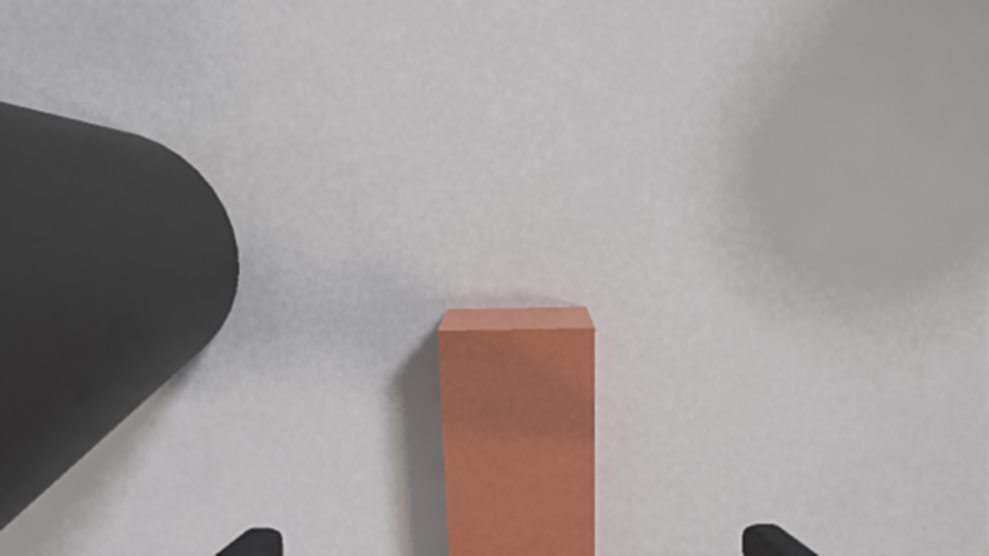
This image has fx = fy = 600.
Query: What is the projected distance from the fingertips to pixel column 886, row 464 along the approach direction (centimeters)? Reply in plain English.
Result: 4.9 centimetres.
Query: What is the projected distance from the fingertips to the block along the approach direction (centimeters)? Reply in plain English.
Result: 3.2 centimetres.
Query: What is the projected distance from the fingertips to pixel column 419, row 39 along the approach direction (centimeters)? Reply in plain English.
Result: 4.8 centimetres.
